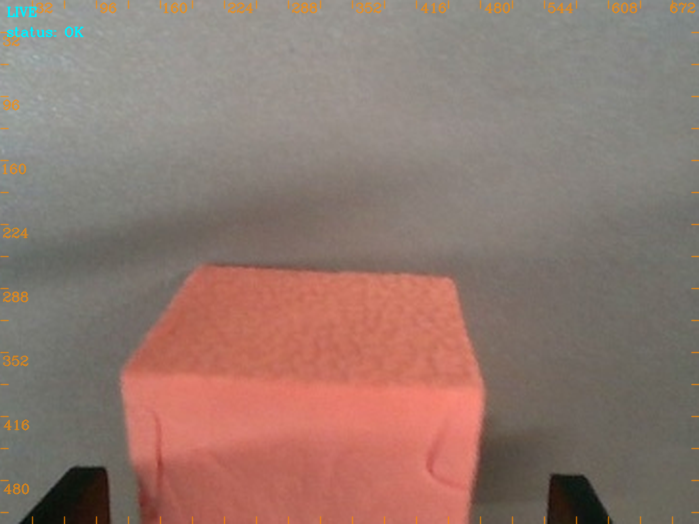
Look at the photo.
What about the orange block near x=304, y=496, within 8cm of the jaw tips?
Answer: yes
